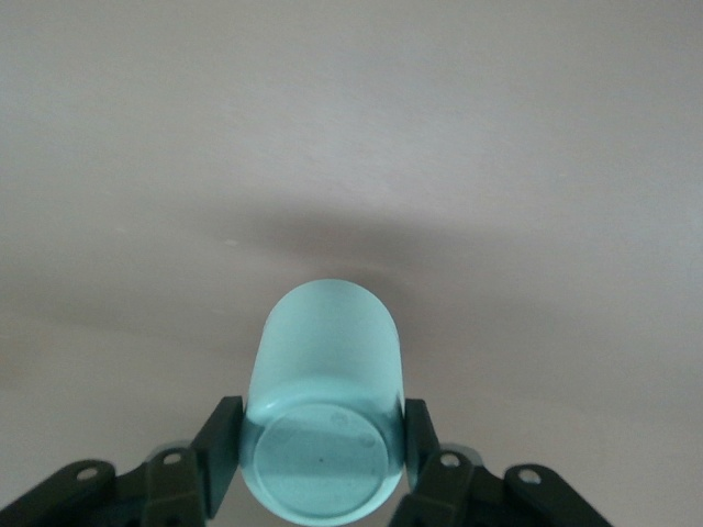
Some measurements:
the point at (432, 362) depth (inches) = 13.6
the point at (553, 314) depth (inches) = 13.3
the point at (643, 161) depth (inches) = 12.4
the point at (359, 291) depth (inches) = 8.0
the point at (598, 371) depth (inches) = 13.7
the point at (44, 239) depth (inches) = 13.0
